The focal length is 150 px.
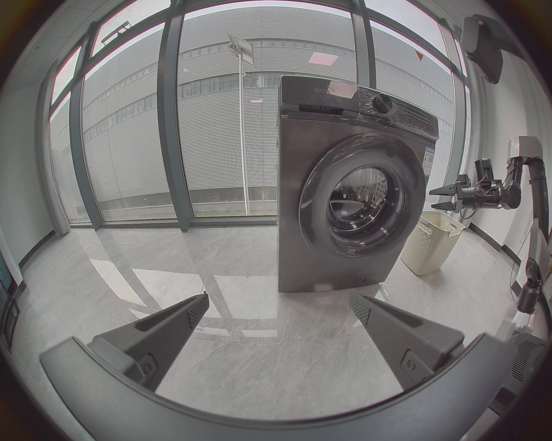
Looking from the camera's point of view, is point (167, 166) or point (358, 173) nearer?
point (358, 173)

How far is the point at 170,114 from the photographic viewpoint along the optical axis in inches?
31.54

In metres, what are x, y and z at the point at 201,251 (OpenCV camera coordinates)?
(-0.510, 0.220, 0.954)

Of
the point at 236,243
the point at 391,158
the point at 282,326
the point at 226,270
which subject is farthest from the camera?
the point at 236,243

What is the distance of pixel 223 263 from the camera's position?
2.824ft

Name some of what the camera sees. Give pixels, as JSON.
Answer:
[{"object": "washer before tall windows", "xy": [218, 132]}]

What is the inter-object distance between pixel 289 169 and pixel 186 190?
1.100 metres

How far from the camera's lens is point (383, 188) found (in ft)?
1.527

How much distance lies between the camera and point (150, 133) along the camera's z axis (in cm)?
87.9

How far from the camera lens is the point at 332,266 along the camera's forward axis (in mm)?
583

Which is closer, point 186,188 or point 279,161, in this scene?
point 279,161

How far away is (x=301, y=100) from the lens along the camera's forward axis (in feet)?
1.001

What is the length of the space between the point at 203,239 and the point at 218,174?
53.2cm

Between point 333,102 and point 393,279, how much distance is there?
3.084 feet

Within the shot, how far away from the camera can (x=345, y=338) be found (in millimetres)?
463

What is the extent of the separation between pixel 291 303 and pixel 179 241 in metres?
0.961

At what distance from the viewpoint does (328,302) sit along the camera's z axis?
0.624 metres

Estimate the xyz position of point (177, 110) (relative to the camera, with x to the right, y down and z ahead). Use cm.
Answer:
(-75.7, -83.6, 85.2)
